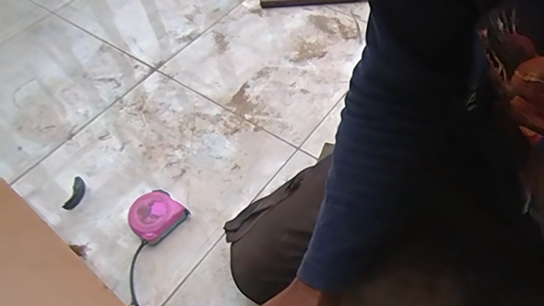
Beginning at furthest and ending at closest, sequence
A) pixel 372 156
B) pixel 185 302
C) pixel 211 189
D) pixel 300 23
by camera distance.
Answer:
pixel 300 23, pixel 211 189, pixel 185 302, pixel 372 156

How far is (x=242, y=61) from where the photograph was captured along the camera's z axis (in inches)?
37.64

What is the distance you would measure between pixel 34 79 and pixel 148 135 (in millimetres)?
332

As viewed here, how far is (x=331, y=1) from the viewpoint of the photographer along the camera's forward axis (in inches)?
41.35

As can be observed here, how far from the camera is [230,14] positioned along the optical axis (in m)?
1.074

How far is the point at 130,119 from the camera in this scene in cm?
88.5

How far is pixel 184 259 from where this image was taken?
0.700 meters

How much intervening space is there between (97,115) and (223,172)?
0.315 meters

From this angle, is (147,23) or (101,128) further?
(147,23)

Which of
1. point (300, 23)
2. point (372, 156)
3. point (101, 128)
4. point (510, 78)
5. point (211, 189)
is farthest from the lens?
point (300, 23)

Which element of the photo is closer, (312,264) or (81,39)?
(312,264)

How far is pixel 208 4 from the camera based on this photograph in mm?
1103

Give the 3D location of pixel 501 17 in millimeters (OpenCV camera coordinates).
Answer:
(127, -75, 223)

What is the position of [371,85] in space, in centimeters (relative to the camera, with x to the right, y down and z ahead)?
(8.3, -5.6, 34.5)

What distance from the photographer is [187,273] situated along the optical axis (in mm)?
690

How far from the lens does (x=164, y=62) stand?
98.6 centimetres

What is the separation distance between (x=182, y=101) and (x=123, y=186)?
22.0cm

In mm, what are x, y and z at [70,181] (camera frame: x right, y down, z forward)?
(-365, 50, 813)

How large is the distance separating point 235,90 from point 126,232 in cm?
35.7

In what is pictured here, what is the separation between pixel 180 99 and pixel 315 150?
0.316 m

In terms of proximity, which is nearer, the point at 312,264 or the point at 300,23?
the point at 312,264

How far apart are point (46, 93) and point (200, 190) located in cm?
44.8

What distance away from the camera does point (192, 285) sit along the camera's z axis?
0.679 meters
